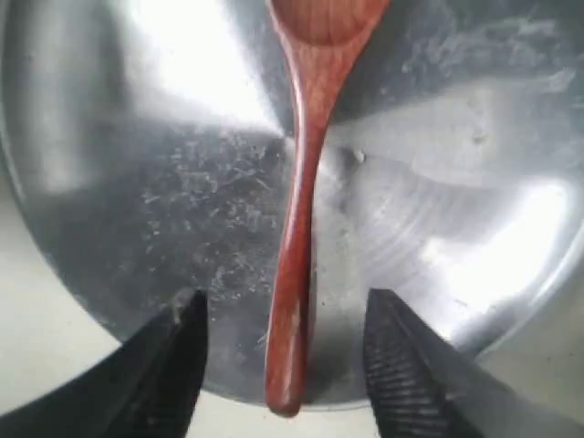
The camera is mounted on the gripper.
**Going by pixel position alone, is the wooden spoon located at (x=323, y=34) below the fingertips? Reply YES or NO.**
NO

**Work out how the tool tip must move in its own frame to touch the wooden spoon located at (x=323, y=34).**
0.010 meters right, 0.071 meters up and 0.027 meters forward

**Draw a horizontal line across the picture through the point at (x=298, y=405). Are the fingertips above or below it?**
above

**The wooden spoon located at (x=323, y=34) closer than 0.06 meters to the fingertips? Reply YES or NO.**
NO

